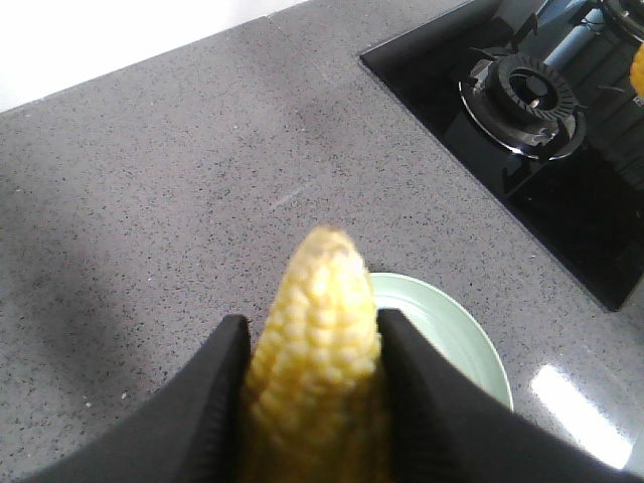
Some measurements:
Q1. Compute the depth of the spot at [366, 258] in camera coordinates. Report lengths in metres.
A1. 0.481 m

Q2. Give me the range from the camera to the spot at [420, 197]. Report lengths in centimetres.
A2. 53.7 cm

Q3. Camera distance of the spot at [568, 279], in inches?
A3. 21.0 in

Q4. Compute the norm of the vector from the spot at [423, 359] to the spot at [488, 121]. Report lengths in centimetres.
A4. 56.8 cm

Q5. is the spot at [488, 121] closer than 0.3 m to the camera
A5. no

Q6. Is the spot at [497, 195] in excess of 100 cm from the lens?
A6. no

